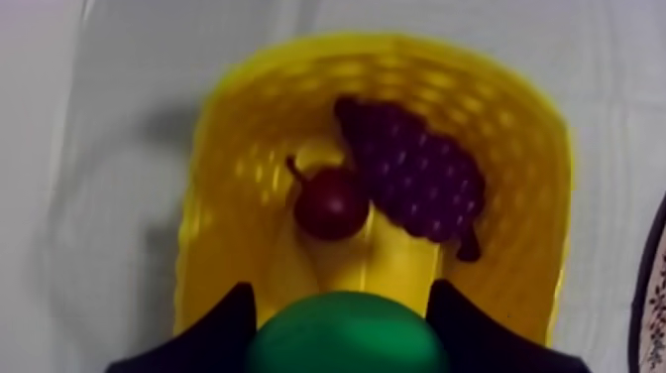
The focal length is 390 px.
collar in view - no
viewer distance to the point at [613, 91] - 268 mm
the point at [550, 258] depth (from camera) - 173 mm
